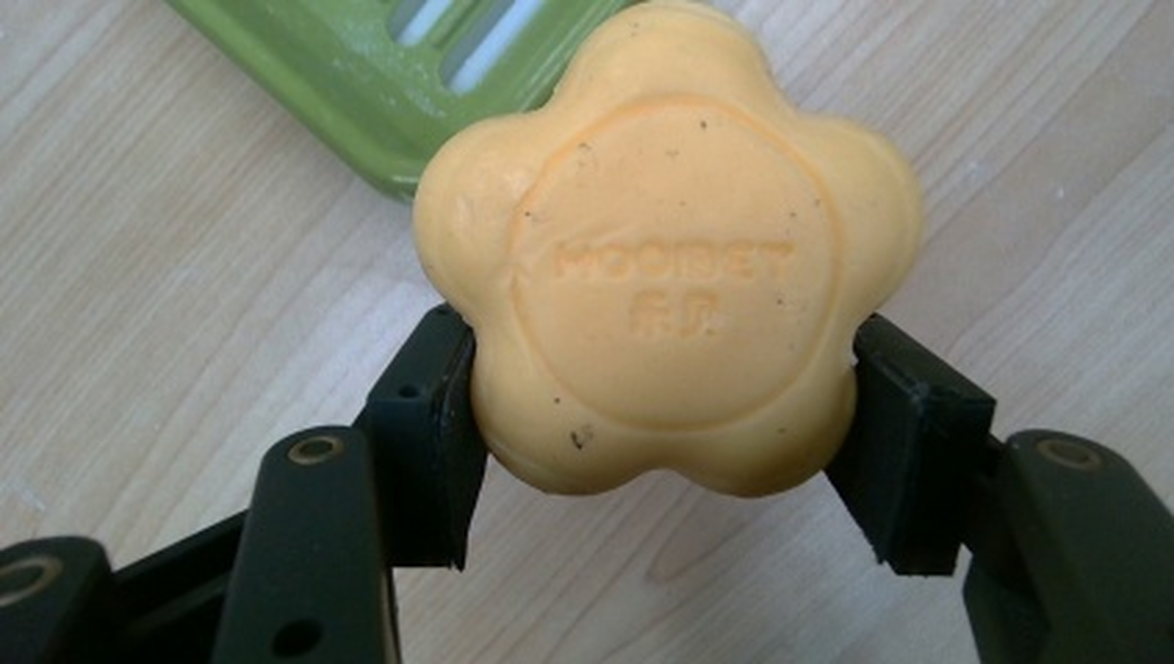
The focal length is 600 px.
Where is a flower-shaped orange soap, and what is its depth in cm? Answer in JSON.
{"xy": [671, 225], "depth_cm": 5.8}
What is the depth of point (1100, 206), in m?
0.140
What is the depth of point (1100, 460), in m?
0.064
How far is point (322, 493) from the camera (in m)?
0.061
